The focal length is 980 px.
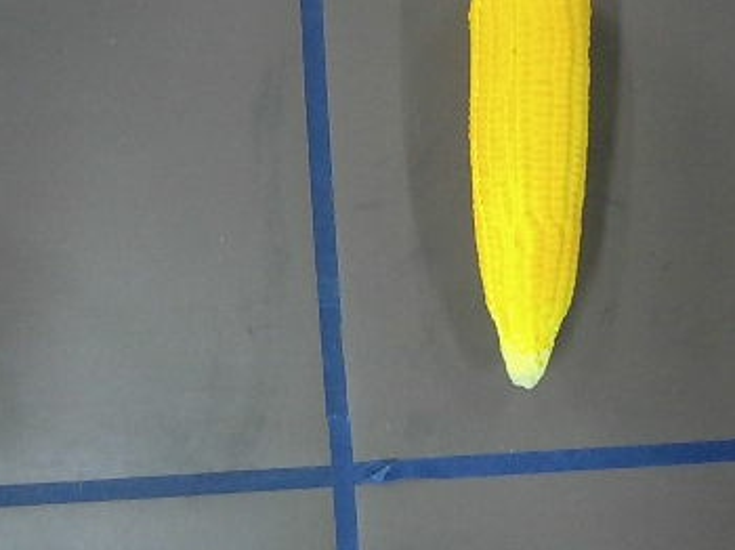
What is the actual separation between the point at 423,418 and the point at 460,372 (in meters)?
0.027

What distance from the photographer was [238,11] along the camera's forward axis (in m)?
0.431

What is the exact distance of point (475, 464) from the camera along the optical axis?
436 mm

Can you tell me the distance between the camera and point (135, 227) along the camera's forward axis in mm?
440

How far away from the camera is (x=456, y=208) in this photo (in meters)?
0.430

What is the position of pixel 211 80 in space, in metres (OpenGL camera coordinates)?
(-0.069, 0.086, -0.434)

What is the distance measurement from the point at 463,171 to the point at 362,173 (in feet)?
0.146

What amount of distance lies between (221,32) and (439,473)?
21.9cm

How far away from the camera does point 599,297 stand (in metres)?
0.428

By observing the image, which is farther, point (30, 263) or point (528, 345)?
point (30, 263)

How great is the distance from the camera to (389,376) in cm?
43.6

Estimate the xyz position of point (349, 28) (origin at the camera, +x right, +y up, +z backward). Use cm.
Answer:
(-0.8, 10.9, -42.8)

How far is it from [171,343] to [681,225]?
0.233 meters

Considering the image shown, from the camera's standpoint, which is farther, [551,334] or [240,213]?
[240,213]

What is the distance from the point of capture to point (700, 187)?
421mm

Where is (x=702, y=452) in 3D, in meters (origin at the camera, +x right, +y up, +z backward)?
(0.149, -0.079, -0.429)

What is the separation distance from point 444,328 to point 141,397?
5.46 inches

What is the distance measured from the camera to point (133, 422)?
0.446 meters

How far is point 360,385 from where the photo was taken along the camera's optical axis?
0.438 meters

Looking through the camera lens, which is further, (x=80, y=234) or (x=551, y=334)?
(x=80, y=234)

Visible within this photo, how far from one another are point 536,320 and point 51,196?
22.1 centimetres
